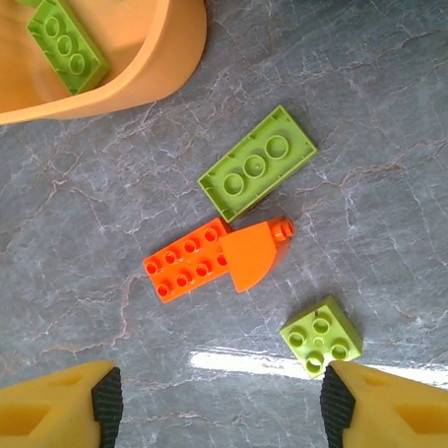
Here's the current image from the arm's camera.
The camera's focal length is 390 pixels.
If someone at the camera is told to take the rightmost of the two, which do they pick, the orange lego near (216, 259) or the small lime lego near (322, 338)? the small lime lego
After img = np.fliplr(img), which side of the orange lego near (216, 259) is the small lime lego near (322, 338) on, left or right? left
